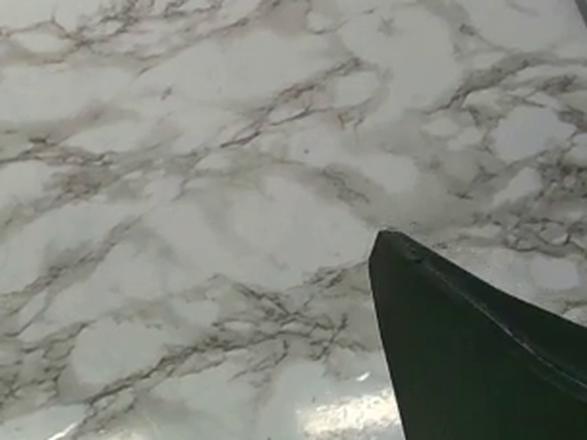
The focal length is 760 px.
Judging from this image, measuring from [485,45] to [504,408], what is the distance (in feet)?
1.75

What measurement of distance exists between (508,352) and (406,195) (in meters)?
0.46

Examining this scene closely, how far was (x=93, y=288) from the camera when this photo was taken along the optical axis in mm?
529

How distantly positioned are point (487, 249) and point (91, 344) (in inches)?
10.87

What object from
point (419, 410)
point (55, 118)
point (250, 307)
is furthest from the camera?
point (55, 118)

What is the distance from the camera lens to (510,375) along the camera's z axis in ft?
0.31

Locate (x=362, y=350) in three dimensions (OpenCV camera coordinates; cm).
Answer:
(4.3, 8.4, 51.5)

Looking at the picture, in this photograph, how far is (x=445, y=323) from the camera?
115mm

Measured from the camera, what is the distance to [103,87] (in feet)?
1.91

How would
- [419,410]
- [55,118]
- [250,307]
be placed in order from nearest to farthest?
[419,410] < [250,307] < [55,118]

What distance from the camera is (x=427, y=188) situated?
552mm

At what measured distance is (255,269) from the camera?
0.53 metres

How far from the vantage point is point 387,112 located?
57.3 cm

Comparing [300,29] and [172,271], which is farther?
[300,29]

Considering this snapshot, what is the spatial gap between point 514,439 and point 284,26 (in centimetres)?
53.9

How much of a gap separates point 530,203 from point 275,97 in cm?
19.5

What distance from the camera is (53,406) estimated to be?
1.649ft

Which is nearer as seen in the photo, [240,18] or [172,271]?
[172,271]

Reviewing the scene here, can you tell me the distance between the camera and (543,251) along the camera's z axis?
0.54 metres

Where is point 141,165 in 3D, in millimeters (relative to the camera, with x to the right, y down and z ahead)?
(-114, -41, 560)

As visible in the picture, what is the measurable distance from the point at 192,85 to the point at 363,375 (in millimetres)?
249

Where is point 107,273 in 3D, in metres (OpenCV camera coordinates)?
(-0.133, 0.038, 0.532)
